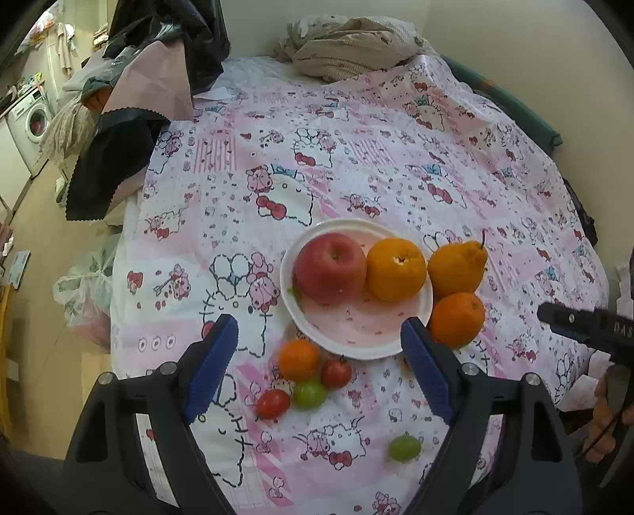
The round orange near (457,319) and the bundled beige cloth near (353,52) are 0.879 m apart.
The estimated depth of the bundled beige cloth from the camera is 0.635 m.
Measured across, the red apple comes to 0.083 m.
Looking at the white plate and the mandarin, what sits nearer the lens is the mandarin.
